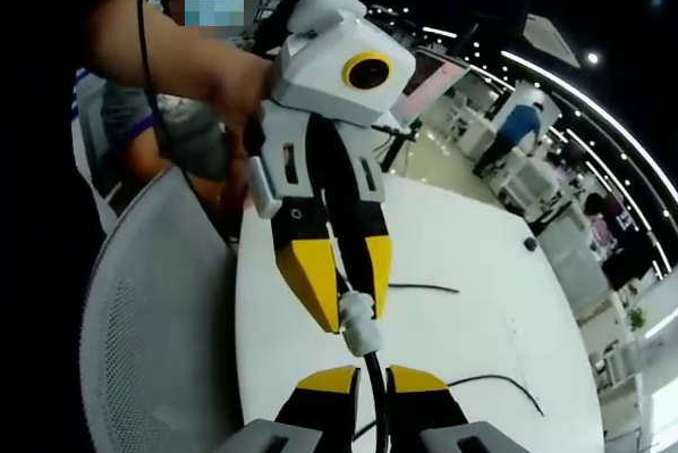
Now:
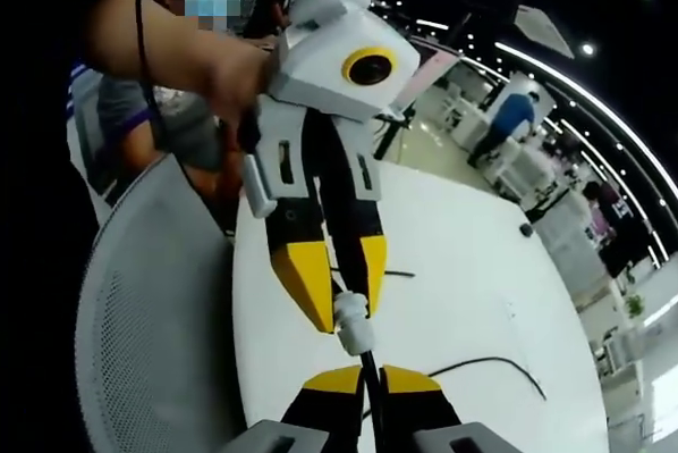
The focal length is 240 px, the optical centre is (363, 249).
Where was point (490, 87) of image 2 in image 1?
[496, 96]
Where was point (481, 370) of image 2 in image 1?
[479, 388]
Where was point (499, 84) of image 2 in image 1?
[505, 93]
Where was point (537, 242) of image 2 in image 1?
[540, 253]
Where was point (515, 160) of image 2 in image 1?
[520, 171]
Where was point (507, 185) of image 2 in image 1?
[512, 196]
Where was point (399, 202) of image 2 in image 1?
[403, 214]
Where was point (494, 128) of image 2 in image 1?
[500, 138]
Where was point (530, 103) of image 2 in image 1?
[536, 114]
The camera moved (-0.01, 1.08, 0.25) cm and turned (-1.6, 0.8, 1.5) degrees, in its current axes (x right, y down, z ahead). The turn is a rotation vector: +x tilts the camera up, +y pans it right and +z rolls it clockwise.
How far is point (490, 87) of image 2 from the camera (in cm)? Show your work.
Match in image 1: (496, 96)
Lens distortion: too large to triangulate
Estimated depth ≈ 416.5 cm
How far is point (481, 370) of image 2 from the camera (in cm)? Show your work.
Match in image 1: (479, 388)
Lens distortion: too large to triangulate
Estimated depth ≈ 37.7 cm
